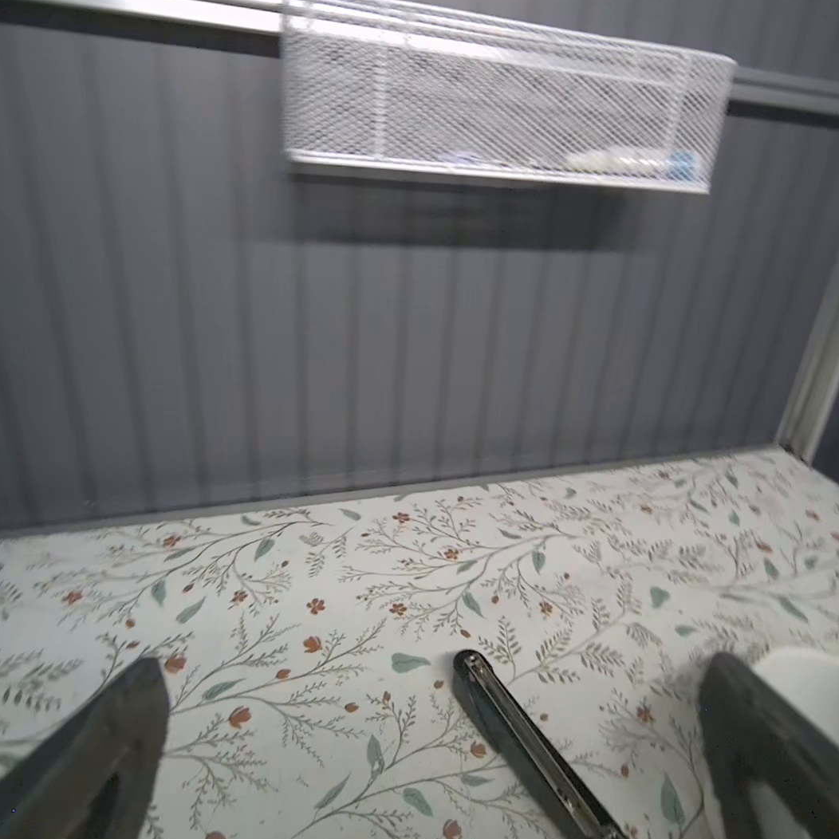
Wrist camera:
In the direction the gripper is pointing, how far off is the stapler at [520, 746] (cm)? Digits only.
15.8
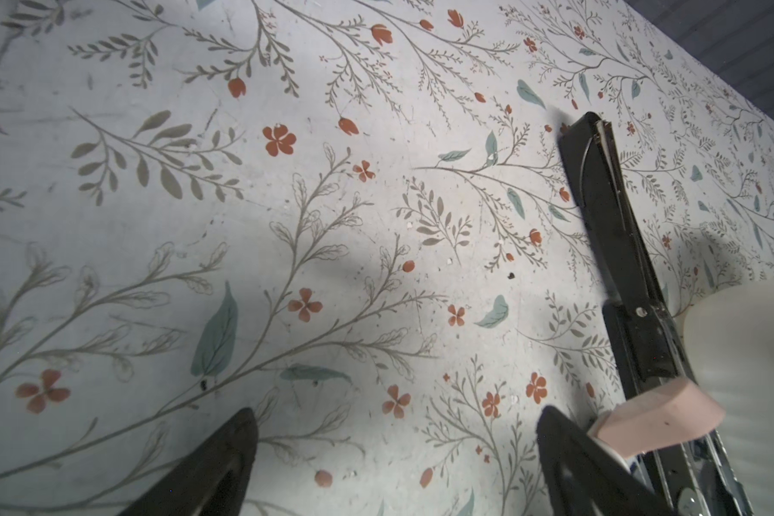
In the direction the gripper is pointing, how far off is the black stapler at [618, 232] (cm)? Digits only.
13.2
